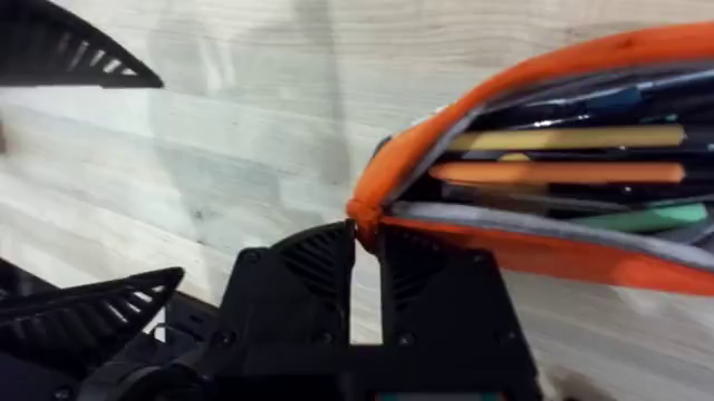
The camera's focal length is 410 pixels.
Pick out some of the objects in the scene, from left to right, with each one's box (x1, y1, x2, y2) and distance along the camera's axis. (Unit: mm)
1. orange pen: [430, 162, 687, 184]; 223 mm
2. yellow pen: [448, 125, 714, 151]; 188 mm
3. green pen: [569, 203, 708, 233]; 195 mm

